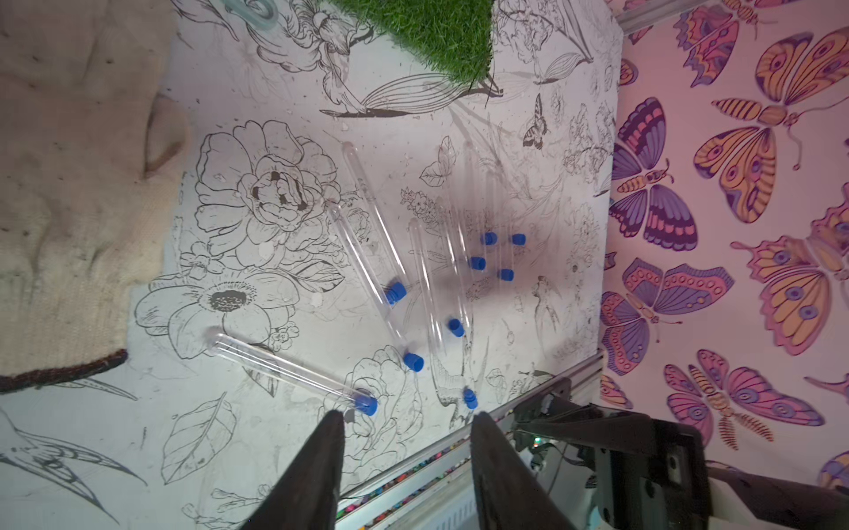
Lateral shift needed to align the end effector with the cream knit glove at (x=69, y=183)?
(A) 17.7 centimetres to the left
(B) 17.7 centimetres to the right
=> A
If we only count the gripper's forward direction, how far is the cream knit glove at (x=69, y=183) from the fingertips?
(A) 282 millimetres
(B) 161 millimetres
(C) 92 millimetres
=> C
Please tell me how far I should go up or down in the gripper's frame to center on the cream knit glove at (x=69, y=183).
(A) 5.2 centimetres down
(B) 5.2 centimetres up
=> B
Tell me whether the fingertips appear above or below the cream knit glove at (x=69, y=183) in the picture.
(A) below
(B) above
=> A
